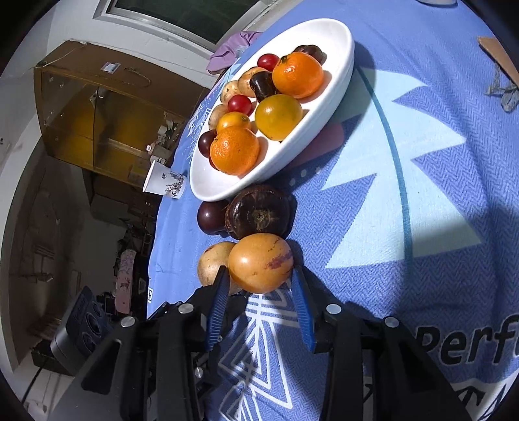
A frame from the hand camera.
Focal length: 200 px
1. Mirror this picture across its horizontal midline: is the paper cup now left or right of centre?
left
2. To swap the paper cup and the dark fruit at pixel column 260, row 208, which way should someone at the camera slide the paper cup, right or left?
right
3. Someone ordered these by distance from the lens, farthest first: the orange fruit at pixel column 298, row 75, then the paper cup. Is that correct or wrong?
wrong
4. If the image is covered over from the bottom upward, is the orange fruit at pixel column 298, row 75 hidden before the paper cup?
no
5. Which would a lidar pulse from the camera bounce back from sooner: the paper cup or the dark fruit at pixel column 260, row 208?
the dark fruit
